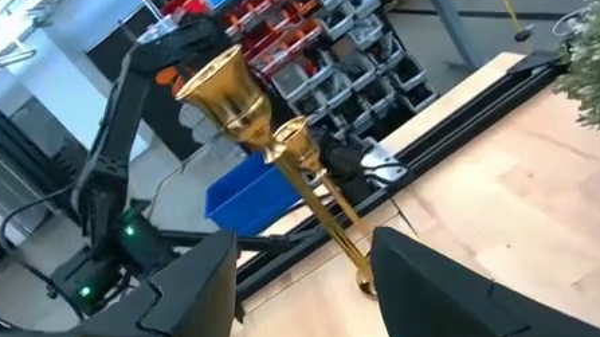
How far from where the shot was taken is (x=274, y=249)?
735 mm

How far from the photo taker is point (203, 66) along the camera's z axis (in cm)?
59.2

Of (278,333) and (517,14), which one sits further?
(517,14)

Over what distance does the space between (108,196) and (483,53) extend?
288.3 cm

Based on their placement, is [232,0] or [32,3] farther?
[32,3]

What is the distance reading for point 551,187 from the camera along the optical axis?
551mm

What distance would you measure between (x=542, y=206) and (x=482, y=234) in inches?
2.93

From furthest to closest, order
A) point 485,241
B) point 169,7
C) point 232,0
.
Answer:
1. point 169,7
2. point 232,0
3. point 485,241

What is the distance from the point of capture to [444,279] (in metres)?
0.077

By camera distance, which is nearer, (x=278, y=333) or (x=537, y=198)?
(x=278, y=333)

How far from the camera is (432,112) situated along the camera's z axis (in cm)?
84.6

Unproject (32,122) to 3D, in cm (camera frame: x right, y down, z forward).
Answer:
(-309.9, -53.0, 472.9)

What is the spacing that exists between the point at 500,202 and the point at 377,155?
247 millimetres

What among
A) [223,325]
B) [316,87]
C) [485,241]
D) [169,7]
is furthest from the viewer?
[169,7]

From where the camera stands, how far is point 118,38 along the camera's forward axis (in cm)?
451.7

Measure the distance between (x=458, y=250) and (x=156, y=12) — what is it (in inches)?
174.03

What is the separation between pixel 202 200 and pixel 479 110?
315.3 centimetres

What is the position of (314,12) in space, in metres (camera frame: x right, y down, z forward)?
(0.068, -0.783, 2.189)

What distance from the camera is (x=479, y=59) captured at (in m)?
2.680

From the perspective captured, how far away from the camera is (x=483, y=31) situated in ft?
10.318

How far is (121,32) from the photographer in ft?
14.758

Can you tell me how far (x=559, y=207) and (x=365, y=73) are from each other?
1.879 meters

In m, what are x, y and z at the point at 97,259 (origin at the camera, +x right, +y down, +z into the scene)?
(-0.249, 0.112, 0.509)
